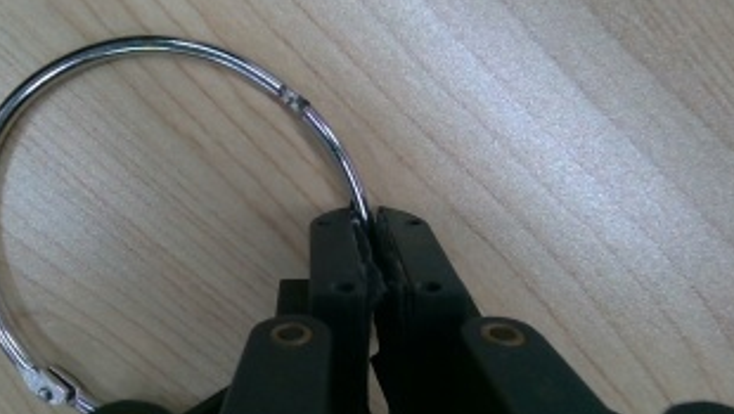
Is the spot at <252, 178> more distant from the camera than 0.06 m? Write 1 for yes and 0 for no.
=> 1
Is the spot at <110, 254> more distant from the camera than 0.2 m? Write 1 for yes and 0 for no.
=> 0
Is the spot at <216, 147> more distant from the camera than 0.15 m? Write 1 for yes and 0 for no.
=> 0
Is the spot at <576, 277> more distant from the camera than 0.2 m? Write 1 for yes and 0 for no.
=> 0
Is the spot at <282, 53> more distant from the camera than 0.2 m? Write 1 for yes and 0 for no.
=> 0
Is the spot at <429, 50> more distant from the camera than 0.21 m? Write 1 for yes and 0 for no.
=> 0
